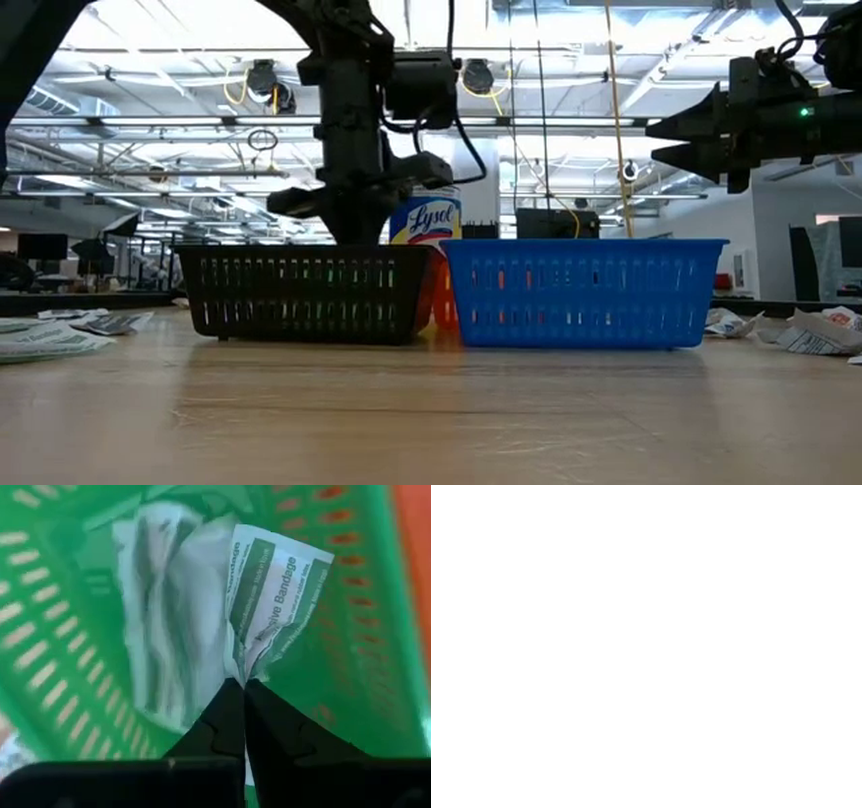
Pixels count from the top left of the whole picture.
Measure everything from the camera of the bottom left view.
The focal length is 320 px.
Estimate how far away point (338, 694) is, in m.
0.146
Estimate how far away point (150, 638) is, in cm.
12.8
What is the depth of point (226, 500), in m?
0.124
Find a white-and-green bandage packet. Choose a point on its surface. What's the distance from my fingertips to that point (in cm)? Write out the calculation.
Where the fingertips would meet: at (239, 689), depth: about 11.0 cm
White-and-green bandage packet: at (272, 601), depth: about 10.9 cm
Forward = object depth - fingertip depth = 10.9 - 11.0 = -0.1 cm
Right of the fingertips: about 1.1 cm
Down from the fingertips: about -3.0 cm
Total distance = sqrt(forward^2 + right^2 + down^2) = sqrt((-0.1)^2 + 1.1^2 + (-3.0)^2) = 3.2 cm
